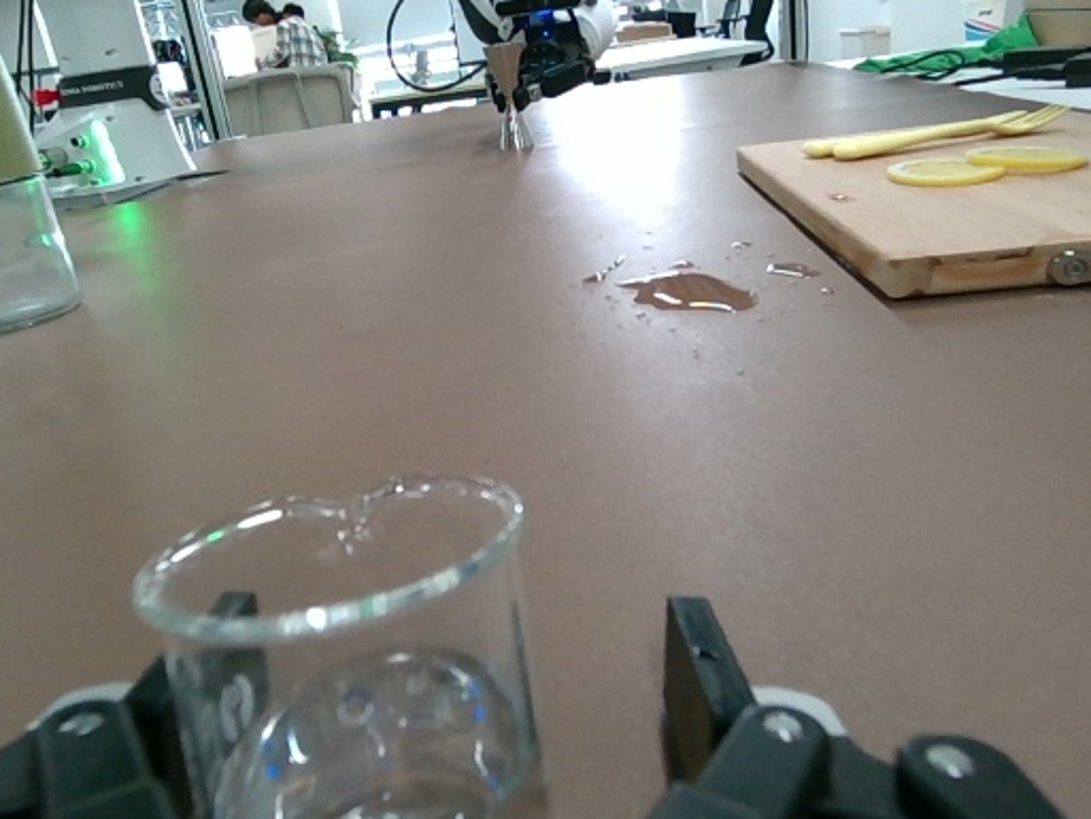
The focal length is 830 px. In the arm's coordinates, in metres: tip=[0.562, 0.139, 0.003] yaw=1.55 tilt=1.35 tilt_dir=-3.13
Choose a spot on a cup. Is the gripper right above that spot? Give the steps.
Cup: pixel (347, 660)
Going straight down, the gripper lands at: (465, 622)
Offset right in the image ≈ -0.012 m
Offset up in the image ≈ -0.035 m
Image right, in the arm's axes = (cos(yaw), sin(yaw)) = (cos(1.55), sin(1.55)) = (0.021, 1.000)
Image up, in the arm's axes = (-sin(yaw), cos(yaw)) = (-1.000, 0.021)
Move = offset right × image right + offset up × image up = -0.012 × (0.021, 1.000) + (-0.035) × (-1.000, 0.021) = (0.035, -0.013) m
Target = tip + move = (0.562, 0.139) + (0.035, -0.013) = (0.597, 0.126) m
Length of the move = √(0.035² + (-0.013)²) = 0.037 m
Lined up (within 0.02 m)? 0.037 ≥ 0.02, so no
